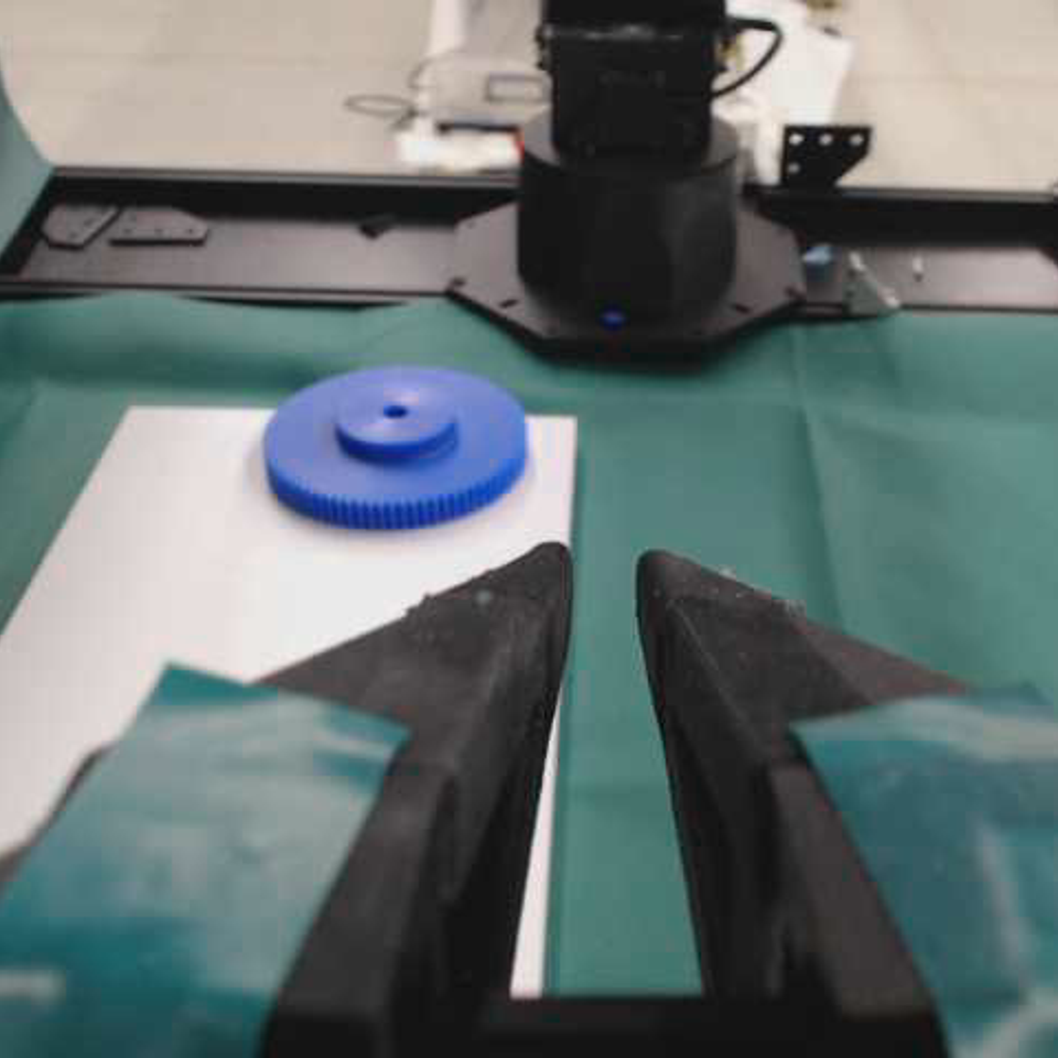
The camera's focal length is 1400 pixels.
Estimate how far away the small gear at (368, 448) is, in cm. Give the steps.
Real span ≈ 11.6 cm
Edge pixels: (265, 448), (525, 448)
Span in the image = 525 - 265 = 260 px
Distance from the camera = focal length * real span / span in the image = 1400 * 11.6 / 260 = 62.5 cm
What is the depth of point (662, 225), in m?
0.721
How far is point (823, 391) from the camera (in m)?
0.709
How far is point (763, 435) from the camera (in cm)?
67.2
